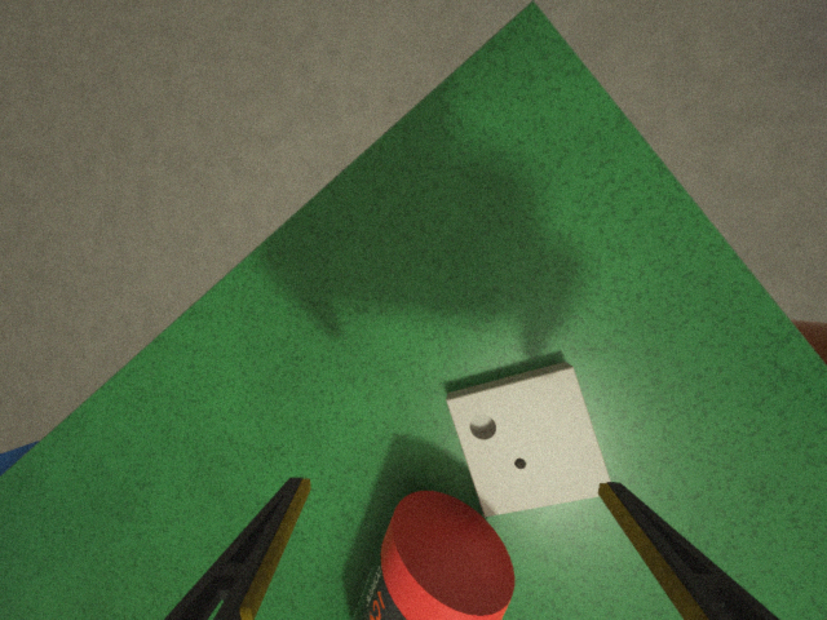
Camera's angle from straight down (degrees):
11
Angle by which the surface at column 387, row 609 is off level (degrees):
40
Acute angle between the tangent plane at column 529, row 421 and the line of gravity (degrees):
90
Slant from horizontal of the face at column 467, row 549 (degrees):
90
